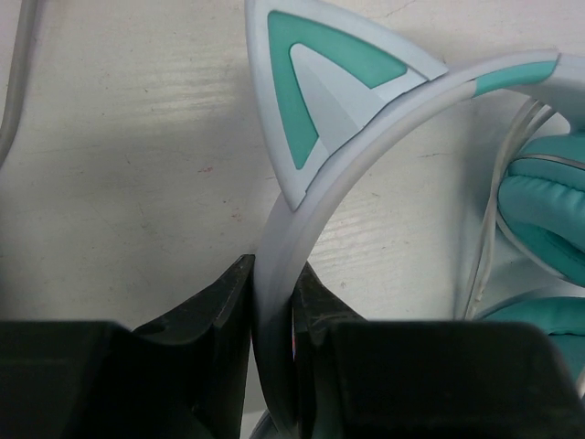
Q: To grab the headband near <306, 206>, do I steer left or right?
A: right
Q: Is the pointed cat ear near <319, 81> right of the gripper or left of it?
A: right
